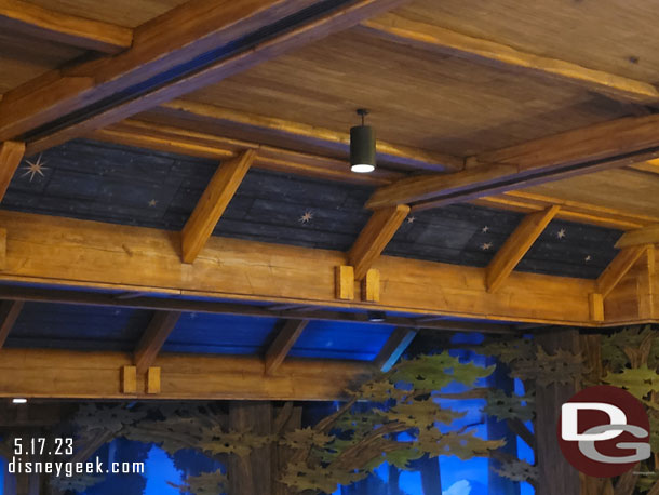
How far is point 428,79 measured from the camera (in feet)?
15.8

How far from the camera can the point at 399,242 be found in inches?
280

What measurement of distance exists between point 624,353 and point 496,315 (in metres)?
1.46

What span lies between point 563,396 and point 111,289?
424 centimetres

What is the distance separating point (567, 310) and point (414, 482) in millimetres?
2252

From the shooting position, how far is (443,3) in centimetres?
393

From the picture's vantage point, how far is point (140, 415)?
28.0ft

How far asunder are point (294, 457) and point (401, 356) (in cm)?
141

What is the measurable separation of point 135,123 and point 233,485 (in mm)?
3849

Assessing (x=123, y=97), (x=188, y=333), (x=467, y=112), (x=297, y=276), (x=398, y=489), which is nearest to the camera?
(x=123, y=97)

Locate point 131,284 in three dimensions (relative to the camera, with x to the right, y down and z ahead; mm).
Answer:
(-1099, 207, 5734)

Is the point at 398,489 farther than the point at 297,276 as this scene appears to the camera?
Yes

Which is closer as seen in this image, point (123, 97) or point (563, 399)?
point (123, 97)

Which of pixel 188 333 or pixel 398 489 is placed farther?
pixel 398 489

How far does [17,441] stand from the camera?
9898 mm

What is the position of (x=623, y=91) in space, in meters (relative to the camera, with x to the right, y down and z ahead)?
(1.34, -0.71, 4.70)

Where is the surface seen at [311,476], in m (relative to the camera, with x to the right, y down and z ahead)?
(-0.15, 1.87, 8.46)

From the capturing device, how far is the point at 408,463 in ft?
29.6

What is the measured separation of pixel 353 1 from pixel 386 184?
10.5 feet

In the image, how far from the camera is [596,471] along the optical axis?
27.0ft

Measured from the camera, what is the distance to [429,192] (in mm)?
6223

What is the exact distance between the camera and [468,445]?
27.5ft

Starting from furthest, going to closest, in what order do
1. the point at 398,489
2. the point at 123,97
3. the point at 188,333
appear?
the point at 398,489
the point at 188,333
the point at 123,97
